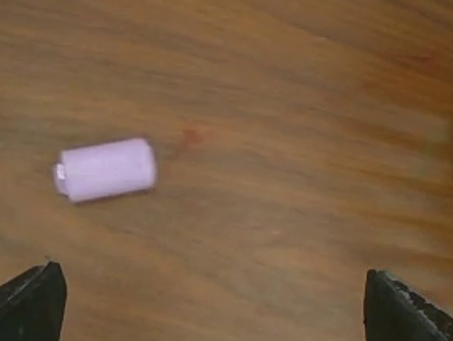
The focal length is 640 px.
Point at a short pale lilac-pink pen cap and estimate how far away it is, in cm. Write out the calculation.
Location: (111, 168)
Edges: (56, 179), (154, 162)
Size in the image = sqrt((154 - 56)^2 + (179 - 162)^2) = 99 px
True size: about 4.4 cm
Distance = focal length * true size / size in the image = 640 * 4.4 / 99 = 28.4 cm
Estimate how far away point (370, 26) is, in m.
0.335
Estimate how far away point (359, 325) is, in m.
0.319
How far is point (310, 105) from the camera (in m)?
0.324
